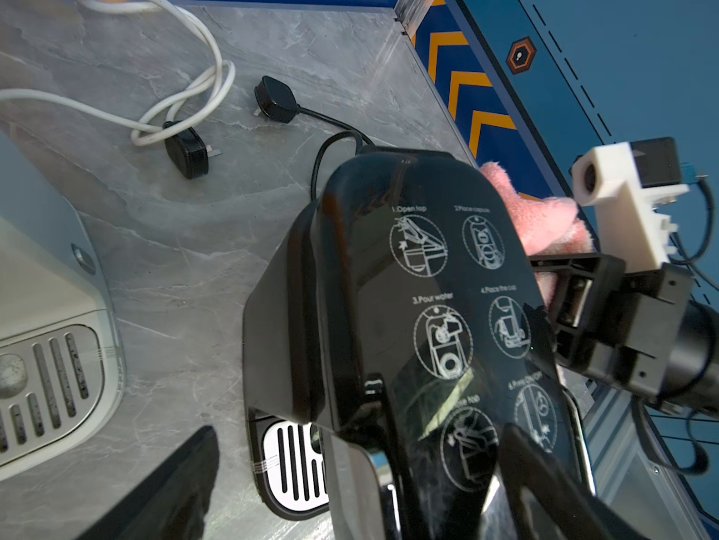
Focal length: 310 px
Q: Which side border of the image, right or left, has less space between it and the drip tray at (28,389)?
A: left
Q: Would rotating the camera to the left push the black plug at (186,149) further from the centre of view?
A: no
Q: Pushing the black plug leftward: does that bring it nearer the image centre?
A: no
